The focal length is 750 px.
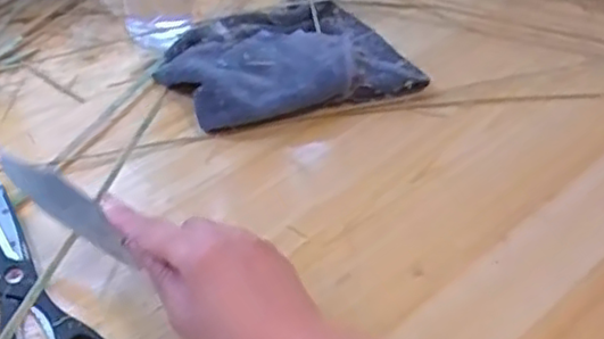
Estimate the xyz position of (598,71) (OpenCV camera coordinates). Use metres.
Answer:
(0.244, -0.080, 0.649)

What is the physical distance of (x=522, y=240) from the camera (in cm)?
50.7

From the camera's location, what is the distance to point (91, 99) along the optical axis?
564 mm

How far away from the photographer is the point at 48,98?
0.566 m

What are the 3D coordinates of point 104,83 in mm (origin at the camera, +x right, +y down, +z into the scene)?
(-155, -67, 580)

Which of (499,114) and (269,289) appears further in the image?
(499,114)

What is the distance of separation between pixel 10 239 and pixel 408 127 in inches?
11.82

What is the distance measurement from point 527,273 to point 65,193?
29.4 centimetres

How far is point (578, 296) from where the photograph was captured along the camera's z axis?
0.484 meters

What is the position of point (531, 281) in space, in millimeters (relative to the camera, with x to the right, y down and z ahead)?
(145, 72, 485)

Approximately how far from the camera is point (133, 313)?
1.474 ft

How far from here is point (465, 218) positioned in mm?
532

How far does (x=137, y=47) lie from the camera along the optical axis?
0.609m

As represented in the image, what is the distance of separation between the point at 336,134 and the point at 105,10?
23.4 centimetres

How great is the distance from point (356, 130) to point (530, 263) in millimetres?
157

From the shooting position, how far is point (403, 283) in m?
0.482

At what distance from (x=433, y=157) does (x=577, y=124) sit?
12.9 cm

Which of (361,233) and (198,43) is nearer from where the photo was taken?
(361,233)

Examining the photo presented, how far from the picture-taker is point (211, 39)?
59.5cm

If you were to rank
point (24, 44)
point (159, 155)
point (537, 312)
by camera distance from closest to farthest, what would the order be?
point (537, 312), point (159, 155), point (24, 44)

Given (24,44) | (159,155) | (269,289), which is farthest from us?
(24,44)

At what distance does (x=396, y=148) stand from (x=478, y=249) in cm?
10.0

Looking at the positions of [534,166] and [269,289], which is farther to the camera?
[534,166]
